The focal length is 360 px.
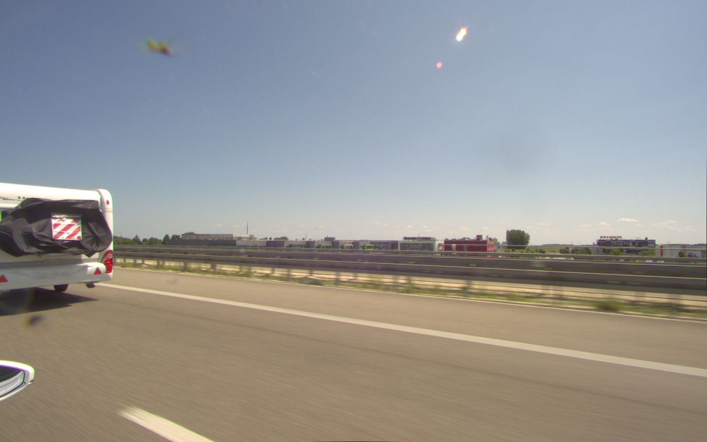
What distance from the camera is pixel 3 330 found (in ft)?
18.9

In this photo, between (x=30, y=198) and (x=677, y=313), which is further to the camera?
(x=677, y=313)

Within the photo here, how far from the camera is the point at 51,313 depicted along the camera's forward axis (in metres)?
6.94

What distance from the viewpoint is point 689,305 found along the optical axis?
8398mm

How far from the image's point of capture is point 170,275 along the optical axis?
43.8 feet

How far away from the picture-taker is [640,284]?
7.11 metres

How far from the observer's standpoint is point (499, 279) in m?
8.42

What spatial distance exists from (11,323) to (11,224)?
5.25 ft

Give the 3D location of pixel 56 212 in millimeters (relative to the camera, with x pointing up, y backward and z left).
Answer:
(256, -6413, 5272)

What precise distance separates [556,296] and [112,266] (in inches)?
421

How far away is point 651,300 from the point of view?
29.3ft

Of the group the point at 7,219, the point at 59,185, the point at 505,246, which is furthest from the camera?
the point at 505,246

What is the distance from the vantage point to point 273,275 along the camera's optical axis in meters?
14.3

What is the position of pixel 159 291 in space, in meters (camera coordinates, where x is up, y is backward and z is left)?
(-1.63, -9.57, 5.15)

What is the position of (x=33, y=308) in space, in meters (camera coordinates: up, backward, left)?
(-1.59, -7.38, 6.54)

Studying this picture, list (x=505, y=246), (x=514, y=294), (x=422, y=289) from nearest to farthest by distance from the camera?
(x=514, y=294), (x=422, y=289), (x=505, y=246)

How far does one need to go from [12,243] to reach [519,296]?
11.1 m

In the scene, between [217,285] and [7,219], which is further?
[217,285]

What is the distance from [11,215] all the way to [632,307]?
41.0 ft

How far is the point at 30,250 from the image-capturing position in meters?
6.15

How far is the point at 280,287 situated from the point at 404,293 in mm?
3552

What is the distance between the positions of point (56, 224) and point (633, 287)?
35.5ft

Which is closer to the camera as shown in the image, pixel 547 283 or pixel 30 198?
pixel 30 198
